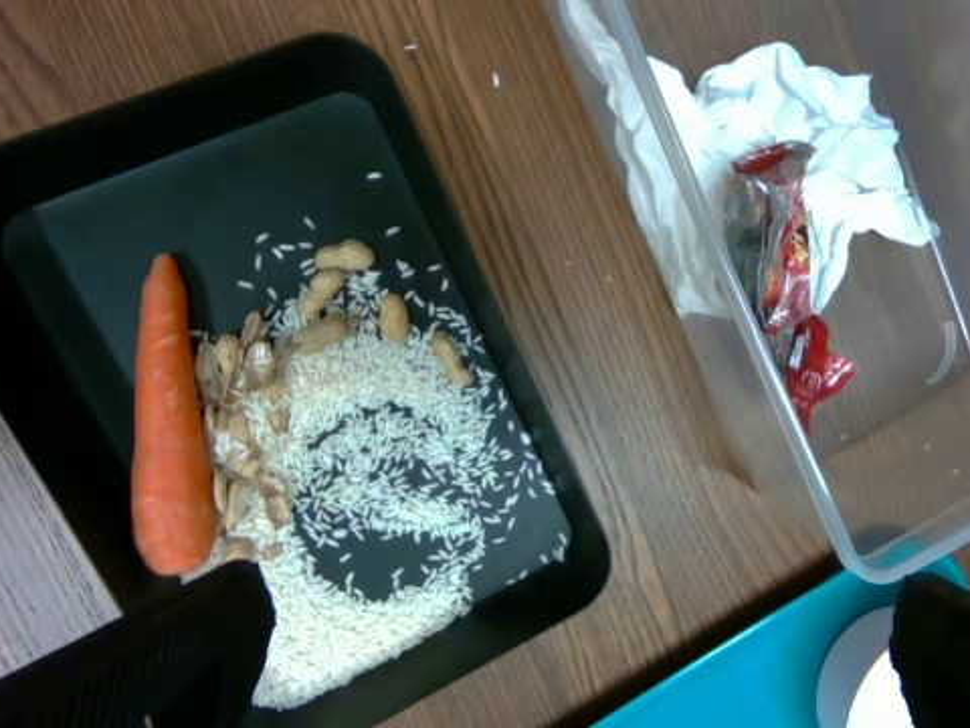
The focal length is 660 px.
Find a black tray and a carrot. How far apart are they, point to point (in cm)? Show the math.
Black tray: at (49, 365), depth ≈ 27.6 cm
Carrot: at (174, 518), depth ≈ 26.9 cm
Offset across the image ≈ 8.6 cm
Depth offset = 27.6 - 26.9 = 0.7 cm
Straight-line distance = sqrt(offset across the image^2 + depth offset^2) = sqrt(8.6^2 + 0.7^2) = 8.6 cm
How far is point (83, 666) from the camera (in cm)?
6.3
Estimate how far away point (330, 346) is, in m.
0.301
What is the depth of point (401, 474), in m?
0.315
